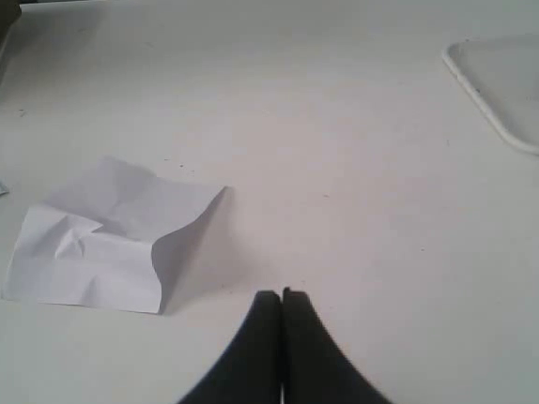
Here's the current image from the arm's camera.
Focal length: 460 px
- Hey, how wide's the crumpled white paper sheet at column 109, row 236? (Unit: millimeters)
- 109 mm
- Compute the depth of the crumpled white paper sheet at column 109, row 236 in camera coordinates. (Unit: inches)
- 11 in
